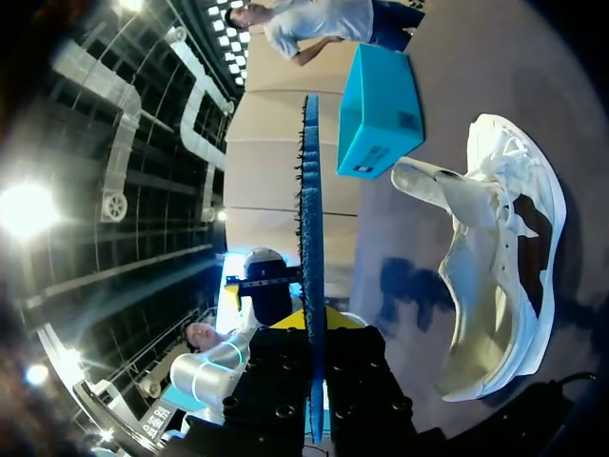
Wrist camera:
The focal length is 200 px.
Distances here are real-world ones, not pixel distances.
[request] I'd like to know the distance between point <197, 202> and point <344, 167>.
[reply] It's about 5.77 metres.
[request] What is the direct line distance between point <203, 269> and point <259, 110>?
[reply] Straight line: 5.47 metres.
[request] What depth does the camera see point <277, 78> at?
[reply] Maybe 1.73 metres.
[request] Need to know how much deeper point <203, 269> is than point <275, 342>.
[reply] It's 5.52 metres deeper.
[request] Point <344, 167> is it farther from camera than point <259, 110>?
[reply] No
[request] Between point <275, 342> and point <199, 82>, what's the distance?
[reply] Best guess: 6.13 metres.
[request] which one is more distant point <199, 82> or point <197, 202>
[reply] Point <197, 202> is further away.
